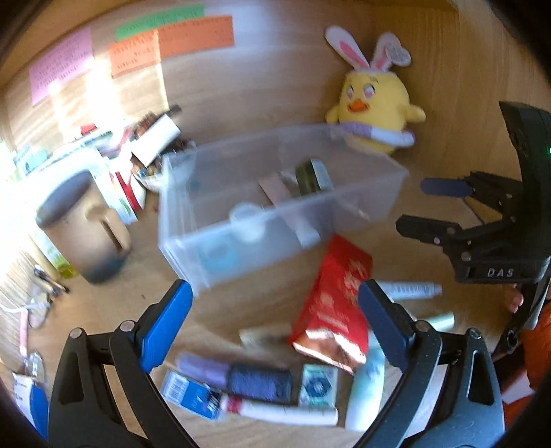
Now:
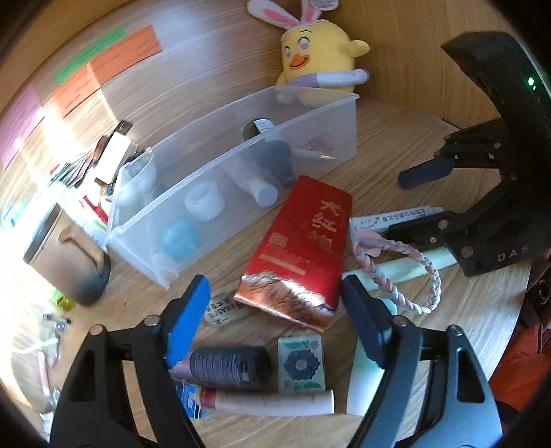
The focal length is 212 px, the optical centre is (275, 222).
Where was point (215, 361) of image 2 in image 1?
[253, 377]
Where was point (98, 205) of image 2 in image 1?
[128, 184]
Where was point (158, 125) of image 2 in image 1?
[206, 120]
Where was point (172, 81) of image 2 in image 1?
[234, 81]
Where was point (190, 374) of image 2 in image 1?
[224, 384]
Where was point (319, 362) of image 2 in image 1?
[332, 387]
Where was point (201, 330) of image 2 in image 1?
[230, 344]
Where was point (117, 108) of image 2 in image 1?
[172, 89]
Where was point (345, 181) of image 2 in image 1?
[373, 241]
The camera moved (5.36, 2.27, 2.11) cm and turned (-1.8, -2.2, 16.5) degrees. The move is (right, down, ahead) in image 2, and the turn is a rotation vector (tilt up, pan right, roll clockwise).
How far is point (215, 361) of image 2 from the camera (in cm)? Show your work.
Match in image 1: (253, 377)
Lens distortion: too large to triangulate
Depth ≈ 9.7 cm
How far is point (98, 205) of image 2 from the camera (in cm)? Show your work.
Match in image 1: (128, 184)
Lens distortion: too large to triangulate
Depth ≈ 23.1 cm
